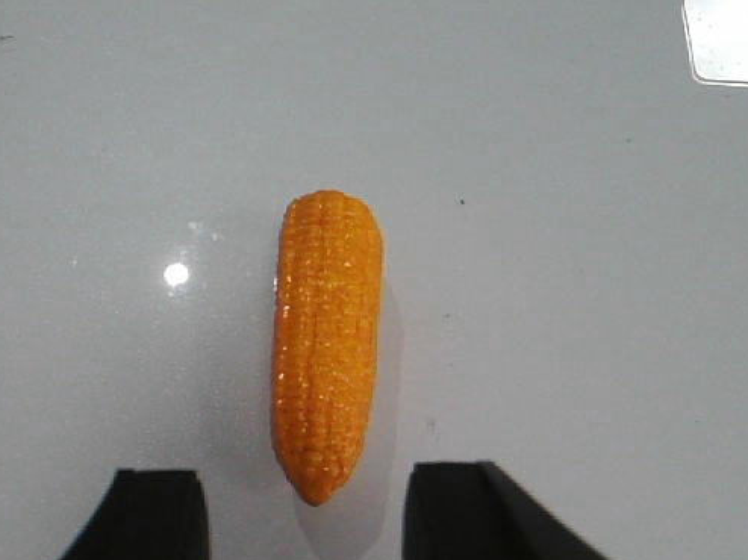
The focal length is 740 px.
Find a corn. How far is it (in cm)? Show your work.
Pixel: (330, 245)
Edges: (316, 504), (334, 192)
Apparent size = sqrt((334 - 316)^2 + (504 - 192)^2) = 313 px
Physical size ≈ 13.3 cm
Distance = focal length * physical size / apparent size = 740 * 13.3 / 313 = 31.4 cm
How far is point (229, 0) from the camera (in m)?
0.445
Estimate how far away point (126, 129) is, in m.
0.401
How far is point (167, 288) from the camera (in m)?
0.354
